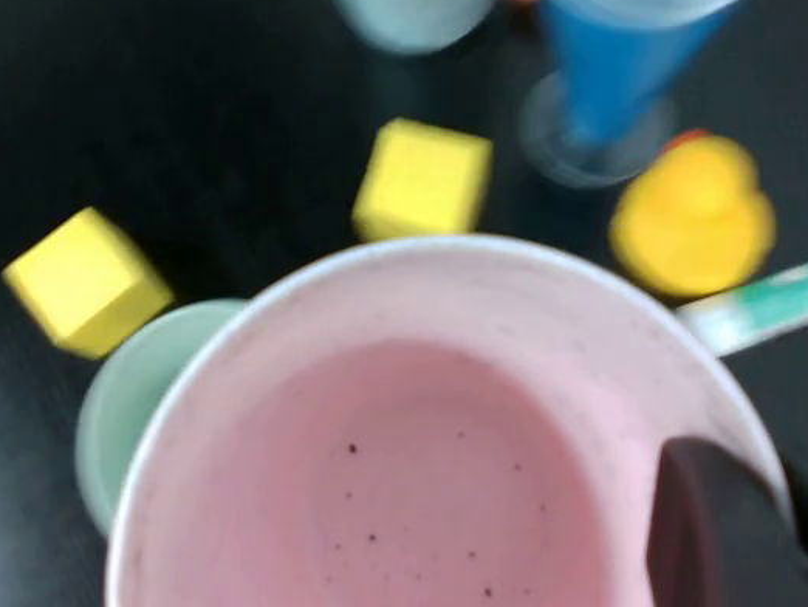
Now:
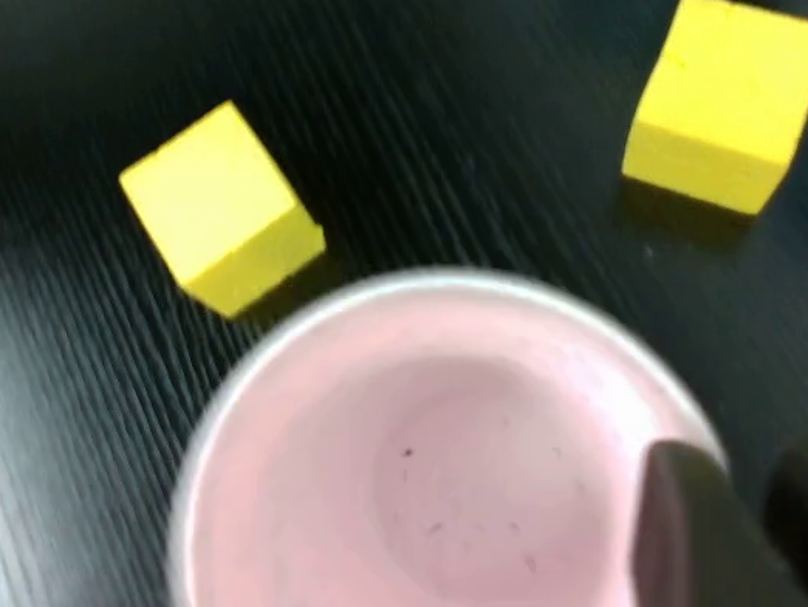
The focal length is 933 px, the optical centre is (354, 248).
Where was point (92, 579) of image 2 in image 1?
[12, 554]
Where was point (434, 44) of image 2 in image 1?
[235, 150]
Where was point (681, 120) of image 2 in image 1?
[389, 206]
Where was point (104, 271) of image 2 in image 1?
[2, 332]
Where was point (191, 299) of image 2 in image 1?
[70, 347]
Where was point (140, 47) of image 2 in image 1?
[16, 161]
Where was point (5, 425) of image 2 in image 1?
out of view
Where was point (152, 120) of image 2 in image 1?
[30, 216]
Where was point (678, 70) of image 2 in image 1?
[386, 174]
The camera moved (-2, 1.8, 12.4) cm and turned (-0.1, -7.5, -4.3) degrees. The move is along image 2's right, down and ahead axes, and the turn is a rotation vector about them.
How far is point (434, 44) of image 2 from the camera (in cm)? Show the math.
Match in image 1: (235, 150)
Lens distortion: small
With the camera's turn undone = (235, 150) rotated by (0.1, 7.5, 4.3) degrees = (365, 145)
Shift in y = 145 - 44 = 101 px
Pixels from centre = 145 - 248 = -103 px
Depth = (focal length * move down - pixels from centre * move ahead) / shift = (933 * 1.8 - (-103) * 12.4) / 101 = (1679.4 - (-1277.2)) / 101 = 2956.6 / 101 = 29.3 cm
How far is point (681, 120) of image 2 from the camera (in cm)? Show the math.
Match in image 1: (389, 206)
Lens distortion: small
With the camera's turn undone = (389, 206) rotated by (0.1, 7.5, 4.3) degrees = (516, 211)
Shift in x = 516 - 681 = -165 px
Pixels from centre = 516 - 354 = 162 px
Depth = (focal length * move right - pixels from centre * move ahead) / shift = (933 * (-2) - 162 * 12.4) / (-165) = (-1866 - 2008.8) / (-165) = -3874.8 / (-165) = 23.5 cm
